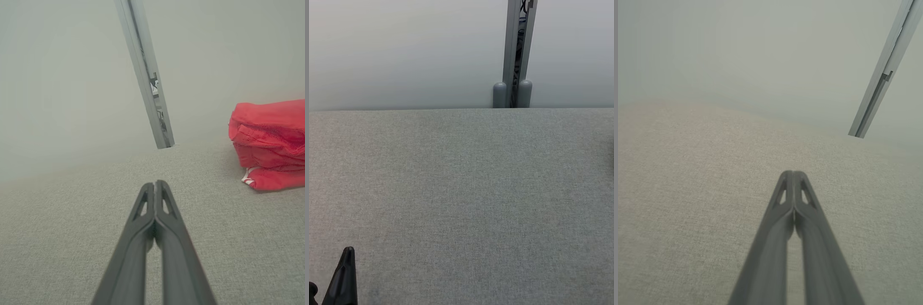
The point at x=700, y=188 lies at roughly 24.9 cm from the camera.
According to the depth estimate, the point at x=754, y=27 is 65.4 cm from the camera.
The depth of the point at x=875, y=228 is 23.0 cm.
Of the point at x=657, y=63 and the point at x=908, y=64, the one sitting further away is the point at x=657, y=63.
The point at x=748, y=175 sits 27.8 cm from the camera.
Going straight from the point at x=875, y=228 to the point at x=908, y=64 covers 65.0 cm.
